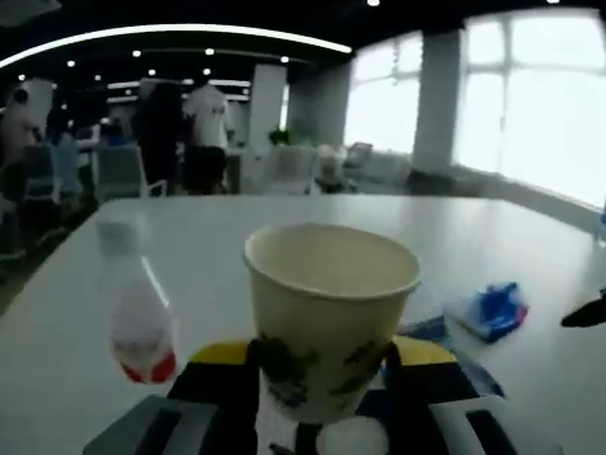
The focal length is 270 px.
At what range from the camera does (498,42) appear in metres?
1.644

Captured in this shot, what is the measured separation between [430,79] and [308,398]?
3.435m

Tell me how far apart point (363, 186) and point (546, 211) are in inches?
69.06

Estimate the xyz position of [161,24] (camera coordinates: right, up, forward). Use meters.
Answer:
(-2.031, 2.802, 2.578)

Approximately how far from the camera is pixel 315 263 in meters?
0.123

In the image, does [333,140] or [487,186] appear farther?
[333,140]

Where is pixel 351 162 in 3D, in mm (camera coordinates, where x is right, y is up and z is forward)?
(565, 774, 3087)

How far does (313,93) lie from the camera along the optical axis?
5344 mm

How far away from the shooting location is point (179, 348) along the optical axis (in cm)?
25.1

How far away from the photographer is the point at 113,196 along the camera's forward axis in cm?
187.7

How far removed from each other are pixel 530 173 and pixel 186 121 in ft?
10.168

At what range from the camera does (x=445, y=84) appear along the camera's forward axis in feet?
7.882

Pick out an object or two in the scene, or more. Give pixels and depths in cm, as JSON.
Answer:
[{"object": "blue packet", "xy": [489, 310], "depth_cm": 30.6}, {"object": "cream paper cup", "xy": [330, 310], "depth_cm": 7.4}, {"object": "red label", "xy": [161, 370], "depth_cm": 14.0}]

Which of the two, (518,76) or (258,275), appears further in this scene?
(518,76)

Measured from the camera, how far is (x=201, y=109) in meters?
2.170

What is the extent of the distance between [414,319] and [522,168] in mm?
2321

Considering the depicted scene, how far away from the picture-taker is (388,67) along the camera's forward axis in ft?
10.879
